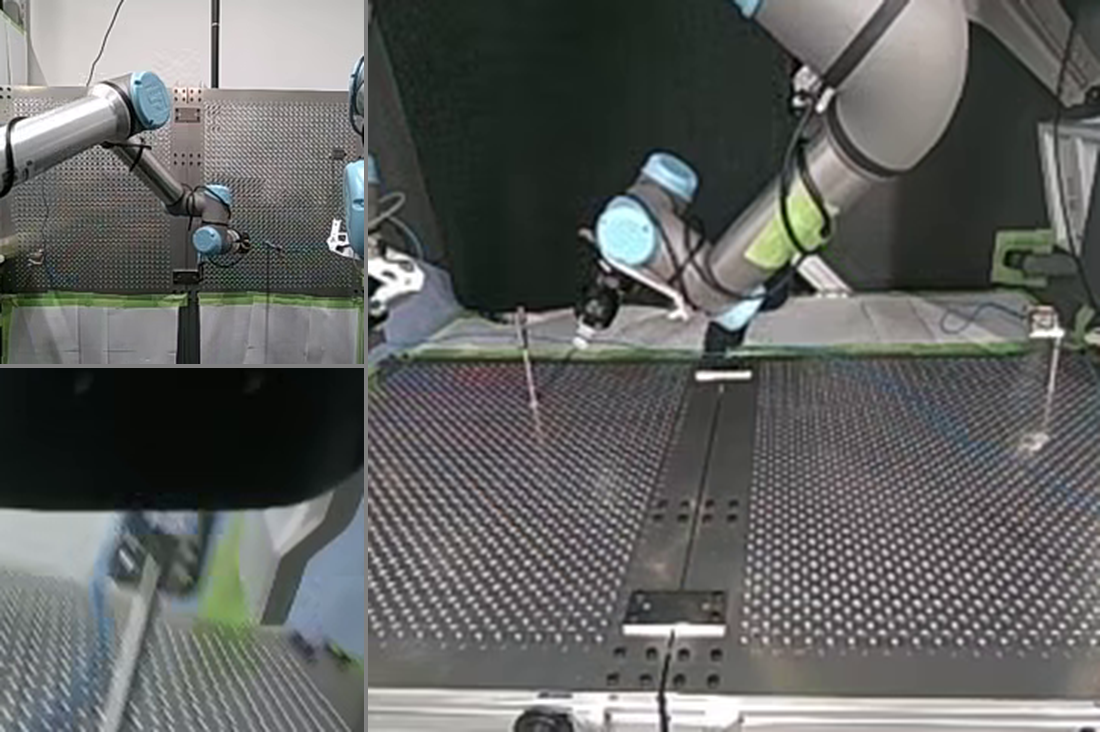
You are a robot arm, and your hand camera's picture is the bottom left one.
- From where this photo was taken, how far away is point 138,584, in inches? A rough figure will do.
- Approximately 11 inches
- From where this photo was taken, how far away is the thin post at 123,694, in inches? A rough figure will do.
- Approximately 11 inches
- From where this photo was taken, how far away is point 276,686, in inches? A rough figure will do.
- Approximately 22 inches
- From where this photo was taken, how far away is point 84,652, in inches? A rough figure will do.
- Approximately 20 inches
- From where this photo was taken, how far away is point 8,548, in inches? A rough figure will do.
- Approximately 43 inches
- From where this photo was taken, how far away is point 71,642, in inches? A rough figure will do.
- Approximately 20 inches
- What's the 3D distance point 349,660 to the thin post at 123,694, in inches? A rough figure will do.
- Approximately 17 inches
